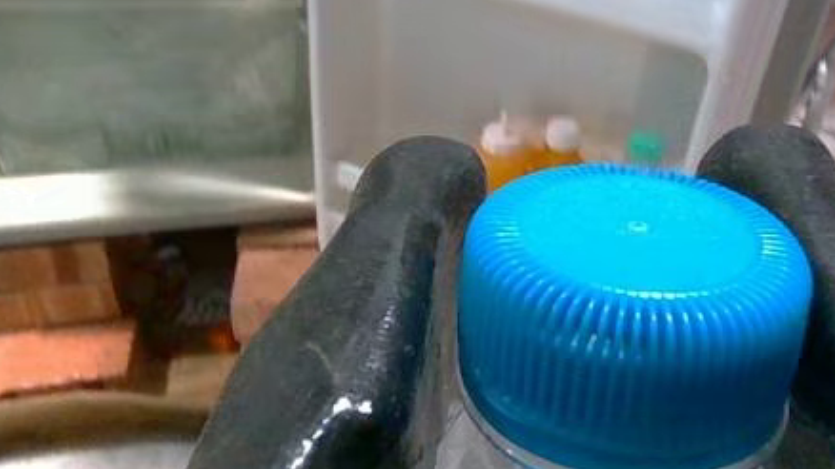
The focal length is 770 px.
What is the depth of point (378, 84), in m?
0.72
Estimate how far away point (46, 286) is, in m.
0.92
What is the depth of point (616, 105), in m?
0.65
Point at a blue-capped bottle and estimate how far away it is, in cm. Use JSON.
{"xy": [631, 302], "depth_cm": 6.1}
